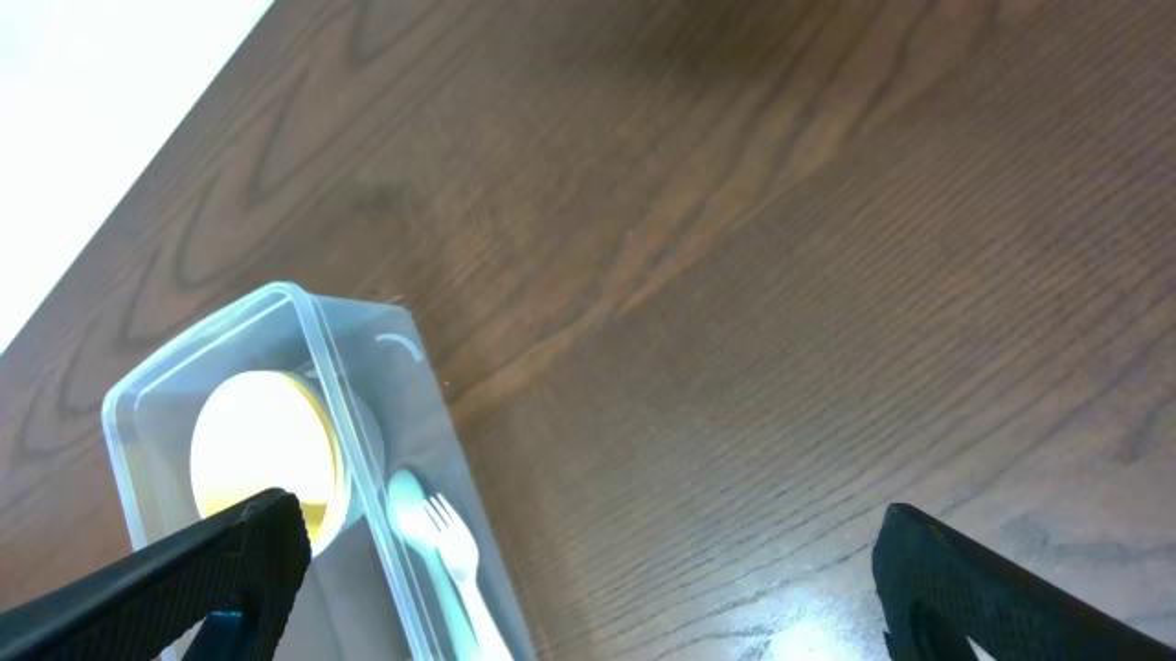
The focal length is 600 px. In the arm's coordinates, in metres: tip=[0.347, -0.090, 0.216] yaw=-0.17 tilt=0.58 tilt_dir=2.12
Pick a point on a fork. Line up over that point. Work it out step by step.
Fork: pixel (454, 538)
Spot straight below the gripper: (762, 397)
Offset right in the image ≈ -0.185 m
Offset up in the image ≈ -0.098 m
Image right, in the arm's axes = (cos(yaw), sin(yaw)) = (cos(-0.17), sin(-0.17)) = (0.986, -0.169)
Image up, in the arm's axes = (-sin(yaw), cos(yaw)) = (0.169, 0.986)
Move = offset right * image right + offset up * image up = -0.185 * (0.986, -0.169) + (-0.098) * (0.169, 0.986) = (-0.199, -0.065) m
Goal = tip + move = (0.347, -0.090) + (-0.199, -0.065) = (0.148, -0.155) m
Distance to move = sqrt((-0.199)^2 + (-0.065)^2) = 0.209 m
Already lined up (within 0.02 m)? 0.209 >= 0.02, so no
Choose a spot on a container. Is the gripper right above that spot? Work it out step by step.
Container: pixel (340, 340)
Spot straight below the gripper: (762, 397)
Offset right in the image ≈ -0.199 m
Offset up in the image ≈ 0.028 m
Image right, in the arm's axes = (cos(yaw), sin(yaw)) = (cos(-0.17), sin(-0.17)) = (0.986, -0.169)
Image up, in the arm's axes = (-sin(yaw), cos(yaw)) = (0.169, 0.986)
Move = offset right * image right + offset up * image up = -0.199 * (0.986, -0.169) + 0.028 * (0.169, 0.986) = (-0.191, 0.061) m
Goal = tip + move = (0.347, -0.090) + (-0.191, 0.061) = (0.156, -0.029) m
Distance to move = sqrt((-0.191)^2 + 0.061^2) = 0.201 m
Lined up (within 0.02 m)? 0.201 >= 0.02, so no
